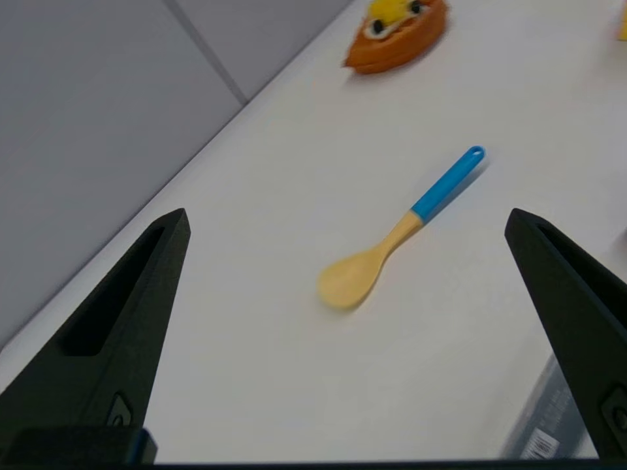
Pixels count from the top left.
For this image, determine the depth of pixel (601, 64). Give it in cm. 35.5
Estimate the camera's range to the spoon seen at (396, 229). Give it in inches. 13.9
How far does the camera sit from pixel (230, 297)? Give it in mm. 398
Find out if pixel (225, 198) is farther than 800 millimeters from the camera no
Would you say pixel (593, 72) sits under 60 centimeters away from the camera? yes
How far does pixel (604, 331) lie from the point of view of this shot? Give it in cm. 7.9
